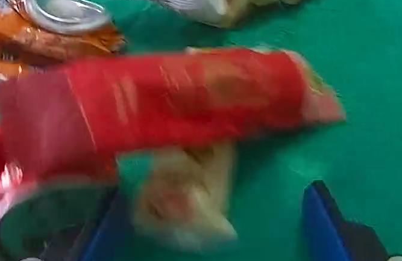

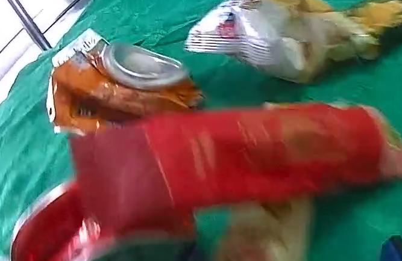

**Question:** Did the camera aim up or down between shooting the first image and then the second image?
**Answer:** Up.

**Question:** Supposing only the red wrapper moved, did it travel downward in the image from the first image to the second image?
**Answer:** Yes.

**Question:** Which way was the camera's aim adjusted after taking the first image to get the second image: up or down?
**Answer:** Up.

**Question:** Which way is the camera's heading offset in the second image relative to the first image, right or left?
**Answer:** Left.

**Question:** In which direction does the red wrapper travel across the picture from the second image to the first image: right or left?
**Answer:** Left.

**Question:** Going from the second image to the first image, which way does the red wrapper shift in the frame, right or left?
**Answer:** Left.

